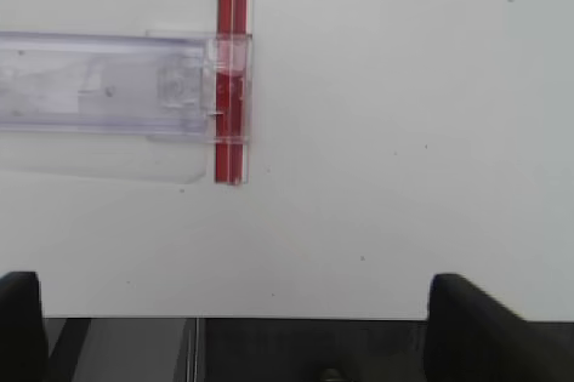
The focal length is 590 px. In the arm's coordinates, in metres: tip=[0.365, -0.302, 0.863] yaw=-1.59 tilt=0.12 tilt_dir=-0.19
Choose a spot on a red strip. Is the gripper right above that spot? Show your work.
Red strip: at (234, 29)
Where the gripper would land: (228, 171)
Error right in the picture ≈ 0.002 m
Error up in the picture ≈ 0.052 m
Picture right, in the arm's axes = (cos(yaw), sin(yaw)) = (cos(-1.59), sin(-1.59)) = (-0.019, -1.000)
Picture up, in the arm's axes = (-sin(yaw), cos(yaw)) = (1.000, -0.019)
Move = error right · picture right + error up · picture up = 0.002 · (-0.019, -1.000) + 0.052 · (1.000, -0.019) = (0.052, -0.003) m
New position = tip + move = (0.365, -0.302) + (0.052, -0.003) = (0.417, -0.305) m
Length of the move = √(0.052² + (-0.003)²) = 0.052 m
Lined up (within 0.02 m)? 0.052 ≥ 0.02, so no
